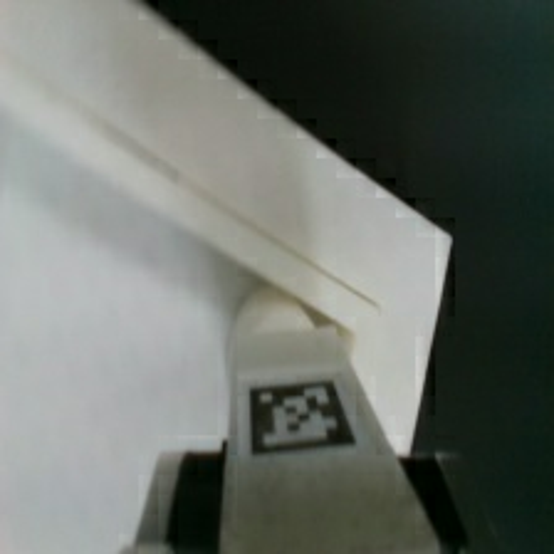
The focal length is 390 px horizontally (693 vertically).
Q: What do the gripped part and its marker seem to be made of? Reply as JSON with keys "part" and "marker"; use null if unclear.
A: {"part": "plastic", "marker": null}
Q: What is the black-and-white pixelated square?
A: a fiducial marker
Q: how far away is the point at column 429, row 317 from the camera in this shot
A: 13.3cm.
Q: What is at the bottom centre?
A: a whitish part with a rounded tip
